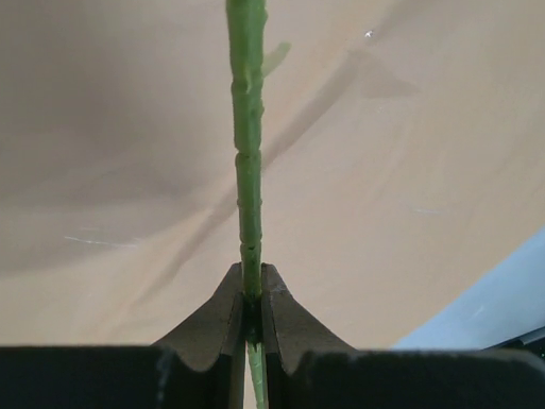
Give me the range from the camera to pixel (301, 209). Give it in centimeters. 19.4 centimeters.
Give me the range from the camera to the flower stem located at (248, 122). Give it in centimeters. 10.0 centimeters.
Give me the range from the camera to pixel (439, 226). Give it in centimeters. 26.0 centimeters.
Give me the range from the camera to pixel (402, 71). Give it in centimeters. 16.4 centimeters.
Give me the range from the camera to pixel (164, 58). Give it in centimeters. 12.3 centimeters.
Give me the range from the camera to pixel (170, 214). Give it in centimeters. 16.3 centimeters.
